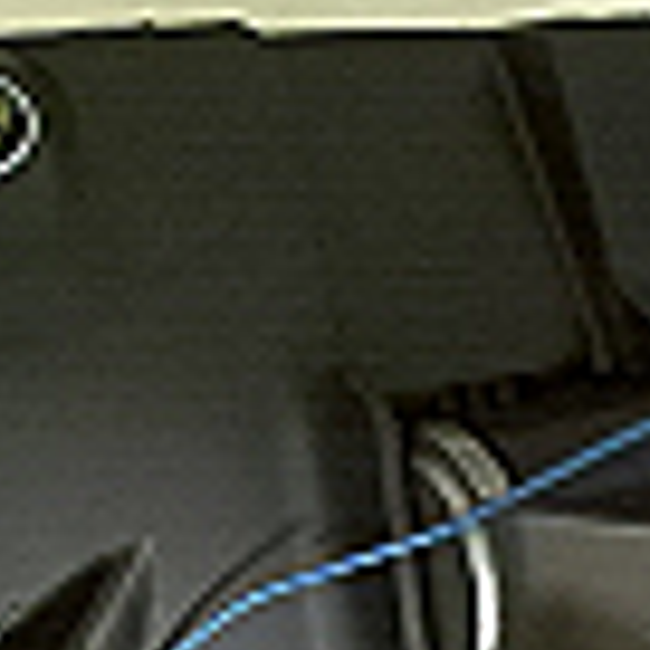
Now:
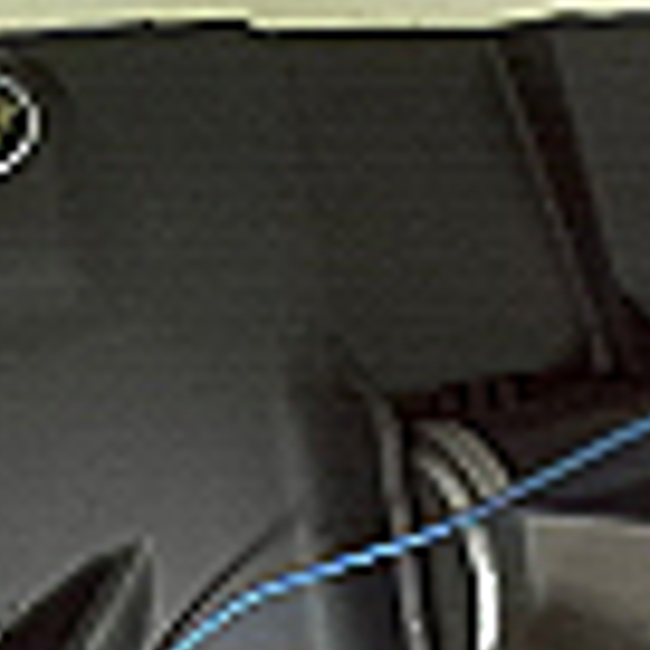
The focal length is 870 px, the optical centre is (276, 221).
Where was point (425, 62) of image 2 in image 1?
[424, 63]
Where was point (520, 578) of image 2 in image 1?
[521, 579]
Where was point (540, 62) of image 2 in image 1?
[539, 64]
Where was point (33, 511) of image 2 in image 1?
[33, 513]
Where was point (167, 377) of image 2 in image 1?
[167, 379]
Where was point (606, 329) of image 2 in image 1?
[606, 331]
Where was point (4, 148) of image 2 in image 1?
[4, 148]
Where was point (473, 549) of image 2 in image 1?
[473, 551]
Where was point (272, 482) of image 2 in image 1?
[273, 484]
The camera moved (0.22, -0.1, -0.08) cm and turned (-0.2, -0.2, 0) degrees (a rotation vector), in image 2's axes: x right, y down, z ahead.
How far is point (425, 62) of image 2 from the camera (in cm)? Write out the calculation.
Match in image 1: (424, 63)
Lens distortion: small
Corrected for the turn = (424, 63) rotated by (0.2, 0.2, 0) degrees = (427, 60)
Disparity in x = 427 − 425 = 2 px, too small to triangulate
Depth ≈ 59.1 cm
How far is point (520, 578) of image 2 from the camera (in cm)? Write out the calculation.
Match in image 1: (521, 579)
Lens distortion: small
Corrected for the turn = (521, 579) rotated by (0.2, 0.2, 0) degrees = (524, 576)
Disparity in x = 524 − 520 = 4 px, too small to triangulate
Depth ≈ 35.8 cm
